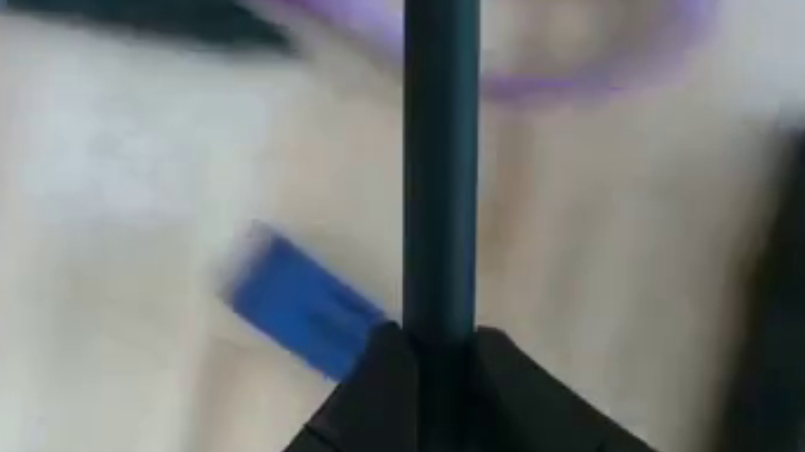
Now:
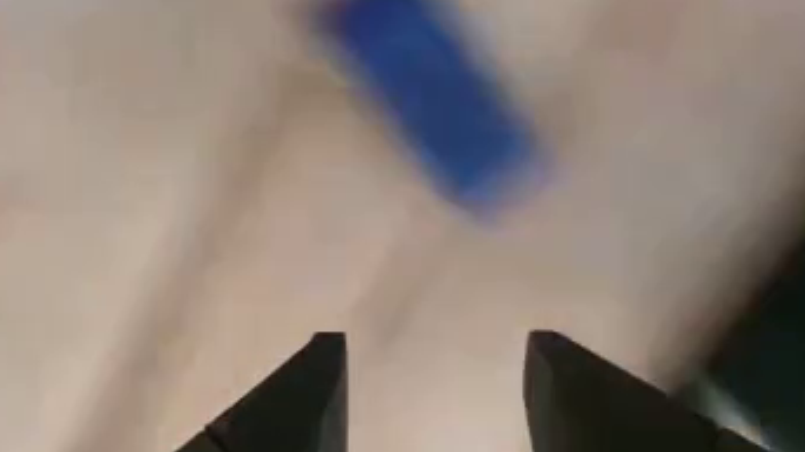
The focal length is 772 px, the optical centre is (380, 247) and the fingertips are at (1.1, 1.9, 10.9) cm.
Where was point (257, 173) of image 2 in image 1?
[224, 387]
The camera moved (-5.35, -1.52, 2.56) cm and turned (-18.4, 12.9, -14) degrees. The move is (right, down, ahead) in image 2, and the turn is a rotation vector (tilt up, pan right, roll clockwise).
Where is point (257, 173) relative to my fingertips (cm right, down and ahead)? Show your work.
Same point in image 1: (224, 387)
Lens distortion: small
Corrected for the turn = (224, 387) rotated by (18.4, -12.9, 14) degrees = (30, 71)
Disparity in x = 30 - 257 = -227 px
Pixels from centre = 30 - 380 = -350 px
Depth = (focal length * move right - pixels from centre * move ahead) / disparity = (772 * (-5.35) - (-350) * 2.56) / (-227) = (-4130.2 - (-896)) / (-227) = -3234.2 / (-227) = 14.2 cm
Right of the camera = (x - centre x) * depth / focal length = (257 - 380) * 14.2 / 772 = -2.3 cm
Down from the camera = (y - centre y) * depth / focal length = (173 - 247) * 14.2 / 772 = -1.4 cm
Offset = (right, down, depth) - fingertips = (-2.3, -1.4, 14.2) - (1.1, 1.9, 10.9) = (-3.4, -3.3, 3.3) cm
Between the fingers? no
